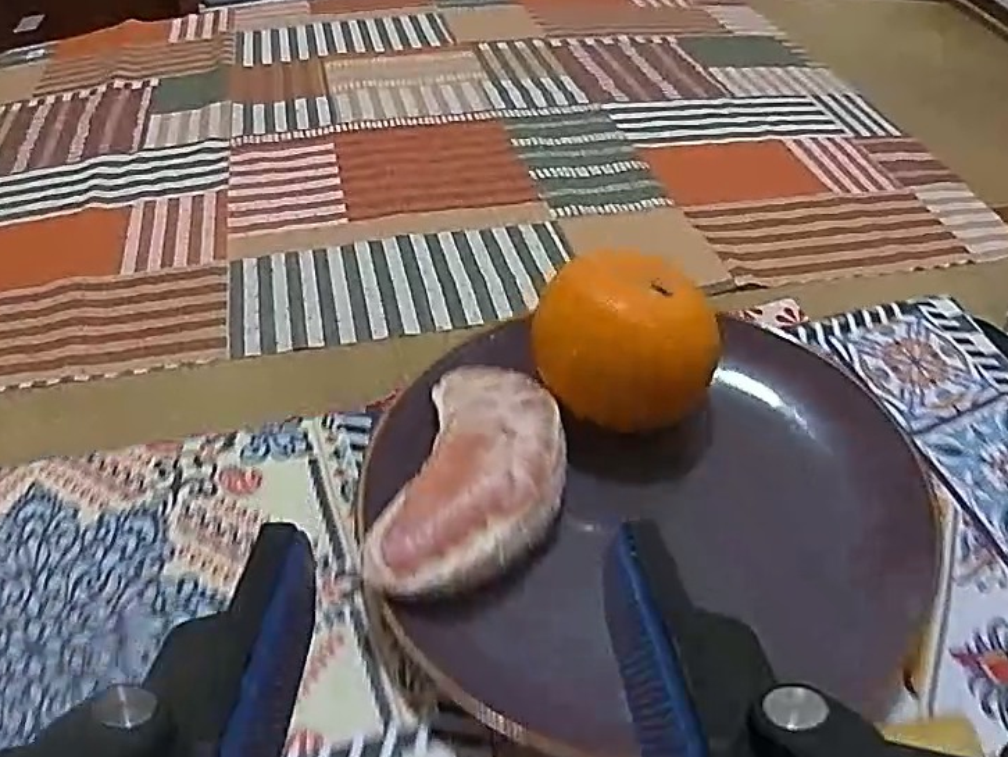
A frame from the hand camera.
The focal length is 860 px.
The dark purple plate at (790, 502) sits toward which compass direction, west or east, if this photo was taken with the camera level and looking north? east
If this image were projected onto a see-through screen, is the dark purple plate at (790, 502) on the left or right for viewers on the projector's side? right
